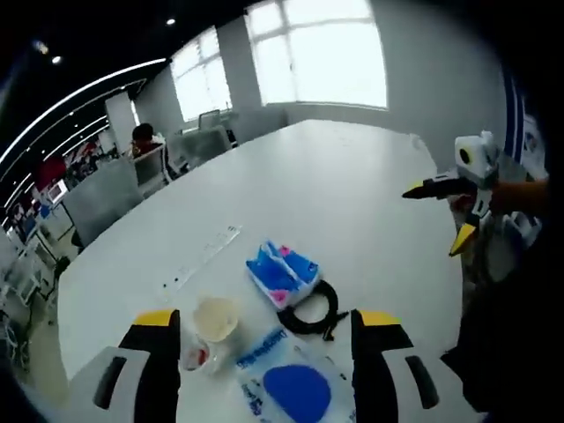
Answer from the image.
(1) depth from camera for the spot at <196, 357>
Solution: 16.8 cm.
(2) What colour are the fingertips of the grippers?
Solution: Yellow
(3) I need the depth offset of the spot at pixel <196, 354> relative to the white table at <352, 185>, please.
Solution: -41.2 cm.
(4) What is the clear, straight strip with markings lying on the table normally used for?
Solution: It looks like a ruler, which is used for measuring lengths and drawing straight lines.
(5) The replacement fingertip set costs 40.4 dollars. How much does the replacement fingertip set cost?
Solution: 40.4 dollars
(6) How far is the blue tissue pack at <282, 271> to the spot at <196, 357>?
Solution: 20.9 cm.
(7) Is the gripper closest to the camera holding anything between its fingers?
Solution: No, nothing
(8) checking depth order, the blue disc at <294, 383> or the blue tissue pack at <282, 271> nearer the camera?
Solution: The blue disc.
